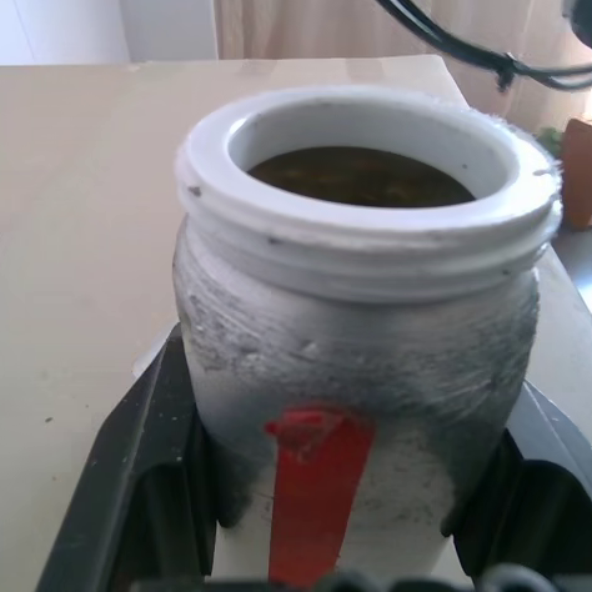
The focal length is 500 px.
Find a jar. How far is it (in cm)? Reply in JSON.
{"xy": [391, 317], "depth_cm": 5.2}
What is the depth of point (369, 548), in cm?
6.6
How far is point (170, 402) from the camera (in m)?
0.07
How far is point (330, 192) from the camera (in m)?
0.07
